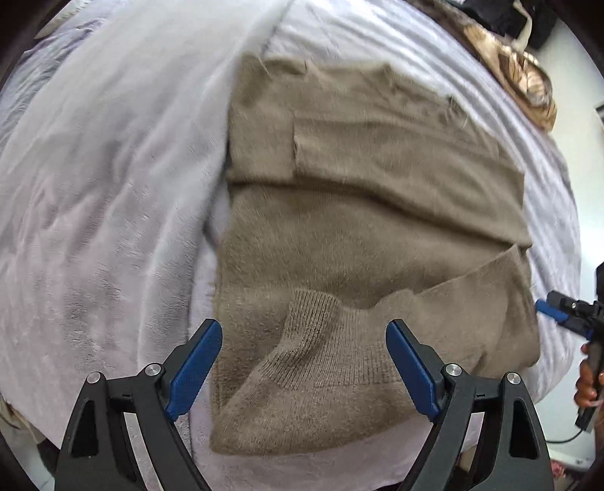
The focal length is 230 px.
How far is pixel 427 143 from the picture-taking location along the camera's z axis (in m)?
0.217

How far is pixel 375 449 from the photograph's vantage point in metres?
0.142

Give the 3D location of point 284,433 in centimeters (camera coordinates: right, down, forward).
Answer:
(-1.0, 10.3, 10.6)

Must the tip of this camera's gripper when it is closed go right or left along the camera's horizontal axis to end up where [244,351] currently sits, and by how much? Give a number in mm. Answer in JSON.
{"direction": "left", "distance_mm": 40}

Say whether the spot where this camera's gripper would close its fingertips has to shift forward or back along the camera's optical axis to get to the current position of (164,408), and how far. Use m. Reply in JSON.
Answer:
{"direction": "back", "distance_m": 0.077}

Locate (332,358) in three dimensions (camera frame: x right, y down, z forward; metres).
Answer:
(0.019, 0.065, 0.138)

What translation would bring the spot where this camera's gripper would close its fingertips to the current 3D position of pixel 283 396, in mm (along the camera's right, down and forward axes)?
(-11, 51, -7)

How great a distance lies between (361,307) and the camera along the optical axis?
0.567ft

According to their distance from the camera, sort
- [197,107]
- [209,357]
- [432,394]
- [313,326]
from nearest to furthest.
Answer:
[432,394], [209,357], [313,326], [197,107]

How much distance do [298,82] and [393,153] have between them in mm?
127

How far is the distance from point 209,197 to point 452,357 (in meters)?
0.230

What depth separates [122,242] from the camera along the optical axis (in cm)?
14.9

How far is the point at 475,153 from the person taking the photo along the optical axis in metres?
0.233

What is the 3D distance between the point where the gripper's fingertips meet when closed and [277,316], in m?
0.032

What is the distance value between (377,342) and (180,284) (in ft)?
0.473

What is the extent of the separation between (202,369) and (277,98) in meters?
0.229

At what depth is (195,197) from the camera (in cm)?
16.2

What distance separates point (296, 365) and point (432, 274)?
14.0 centimetres

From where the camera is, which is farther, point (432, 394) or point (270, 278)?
point (270, 278)

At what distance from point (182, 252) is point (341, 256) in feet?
0.392

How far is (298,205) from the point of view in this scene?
17.8cm

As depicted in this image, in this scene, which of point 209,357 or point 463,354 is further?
point 463,354

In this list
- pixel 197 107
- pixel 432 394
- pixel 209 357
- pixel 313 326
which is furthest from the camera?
pixel 197 107

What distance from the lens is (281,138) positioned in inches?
7.20

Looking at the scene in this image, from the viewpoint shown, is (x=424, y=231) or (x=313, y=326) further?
(x=424, y=231)

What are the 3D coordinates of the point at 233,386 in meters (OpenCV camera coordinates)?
(-0.049, 0.093, 0.142)

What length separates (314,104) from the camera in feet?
0.648
